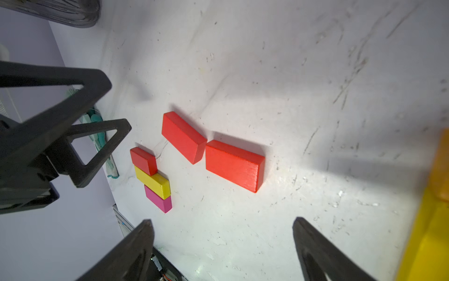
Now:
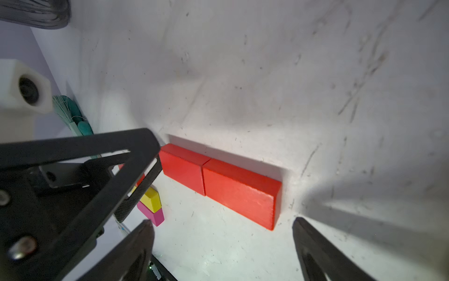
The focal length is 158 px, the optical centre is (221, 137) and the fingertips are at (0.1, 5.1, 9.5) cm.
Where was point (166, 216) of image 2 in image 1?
[174, 203]
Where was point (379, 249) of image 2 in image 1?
[362, 211]
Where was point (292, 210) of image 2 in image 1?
[295, 184]
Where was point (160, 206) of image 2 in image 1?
[170, 194]
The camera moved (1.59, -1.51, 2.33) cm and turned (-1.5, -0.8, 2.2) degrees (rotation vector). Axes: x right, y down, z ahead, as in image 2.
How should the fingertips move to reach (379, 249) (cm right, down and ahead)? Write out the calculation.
In image 1: (362, 211)
Lens distortion: small
Without the rotation = (362, 211) rotated by (1.5, 0.8, -2.2) degrees = (367, 201)
Parallax in y = 201 - 249 = -48 px
Pixels from centre = 201 - 137 = 64 px
Depth = (focal length * move down - pixels from centre * move ahead) / parallax = (158 * (-1.51) - 64 * 2.33) / (-48) = (-238.58 - 149.12) / (-48) = -387.7 / (-48) = 8.1 cm
Right of the camera ≈ 8.1 cm
Down from the camera ≈ 5.4 cm
Offset = (right, down, depth) - fingertips = (8.1, 5.4, 8.1) - (0.1, 5.1, 9.5) = (8.0, 0.3, -1.4) cm
Would the fingertips close on that exact spot? no
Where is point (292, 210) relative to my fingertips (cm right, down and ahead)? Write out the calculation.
In image 1: (295, 184)
Lens distortion: small
Without the rotation = (295, 184) rotated by (1.5, 0.8, -2.2) degrees = (299, 177)
Parallax in y = 177 - 210 = -33 px
Pixels from centre = 177 - 137 = 40 px
Depth = (focal length * move down - pixels from centre * move ahead) / parallax = (158 * (-1.51) - 40 * 2.33) / (-33) = (-238.58 - 93.2) / (-33) = -331.78 / (-33) = 10.1 cm
Right of the camera ≈ 4.5 cm
Down from the camera ≈ 4.4 cm
Offset = (right, down, depth) - fingertips = (4.5, 4.4, 10.1) - (0.1, 5.1, 9.5) = (4.4, -0.7, 0.6) cm
Would the fingertips close on that exact spot? maybe
